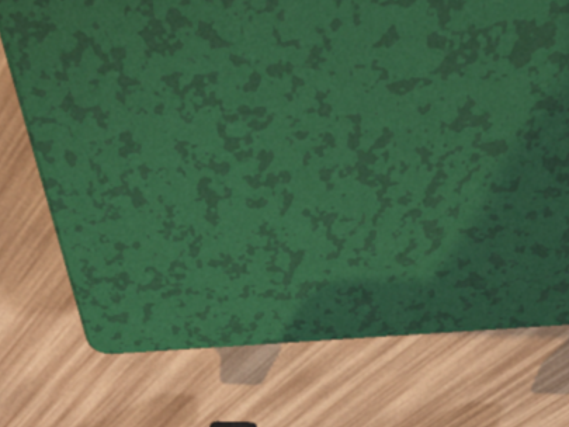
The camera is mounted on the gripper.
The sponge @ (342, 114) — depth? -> 0.071 meters
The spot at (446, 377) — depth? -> 0.134 meters
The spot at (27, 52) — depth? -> 0.063 meters
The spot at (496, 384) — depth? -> 0.136 meters
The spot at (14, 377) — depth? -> 0.124 meters
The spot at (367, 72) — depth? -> 0.069 meters
